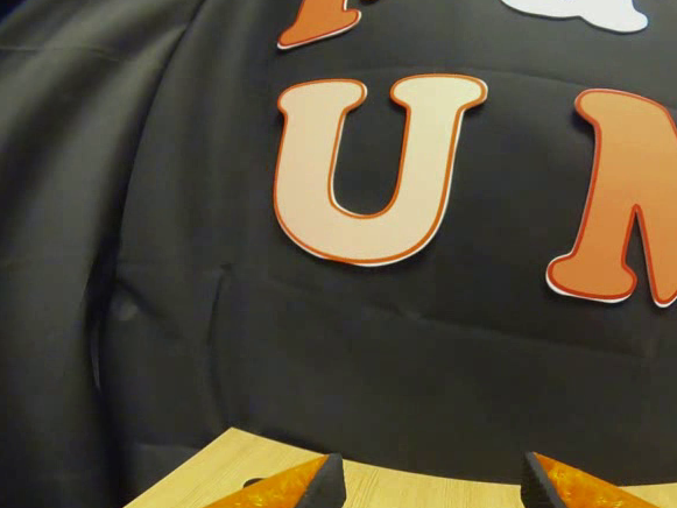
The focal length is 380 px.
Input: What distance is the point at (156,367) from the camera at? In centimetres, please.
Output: Its depth is about 60.9 centimetres.
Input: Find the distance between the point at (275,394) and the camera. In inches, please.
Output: 23.7 inches.
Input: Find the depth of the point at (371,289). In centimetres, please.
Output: The point at (371,289) sits about 52.7 centimetres away.
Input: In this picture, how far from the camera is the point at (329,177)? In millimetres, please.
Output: That's 556 millimetres.
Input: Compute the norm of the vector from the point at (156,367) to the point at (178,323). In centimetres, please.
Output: 10.7 centimetres
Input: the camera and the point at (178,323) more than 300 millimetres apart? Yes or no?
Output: Yes.
